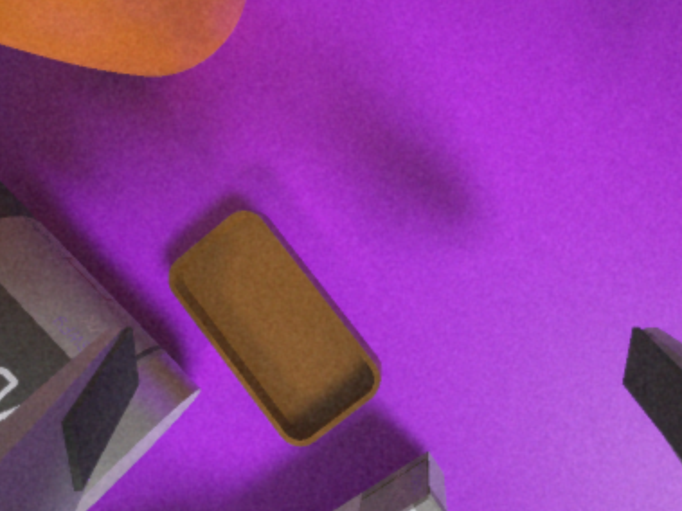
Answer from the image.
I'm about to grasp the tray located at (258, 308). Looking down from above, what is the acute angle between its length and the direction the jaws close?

51 deg

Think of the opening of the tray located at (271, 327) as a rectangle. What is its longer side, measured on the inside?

0.068 m

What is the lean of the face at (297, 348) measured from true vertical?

90 deg

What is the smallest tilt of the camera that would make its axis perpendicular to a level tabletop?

9 deg

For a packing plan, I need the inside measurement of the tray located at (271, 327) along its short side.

0.035 m

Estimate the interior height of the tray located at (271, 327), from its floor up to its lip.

0.008 m

